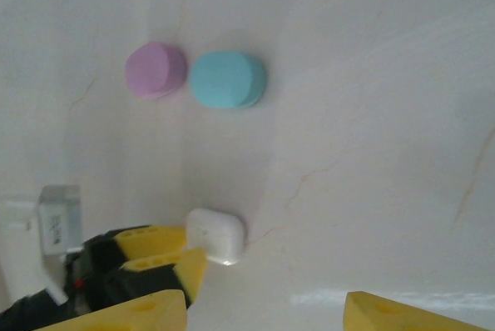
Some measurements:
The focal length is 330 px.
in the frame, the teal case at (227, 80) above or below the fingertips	above
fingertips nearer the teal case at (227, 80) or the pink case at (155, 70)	the teal case
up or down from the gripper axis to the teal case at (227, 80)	up
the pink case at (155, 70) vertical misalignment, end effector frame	up by 39 mm
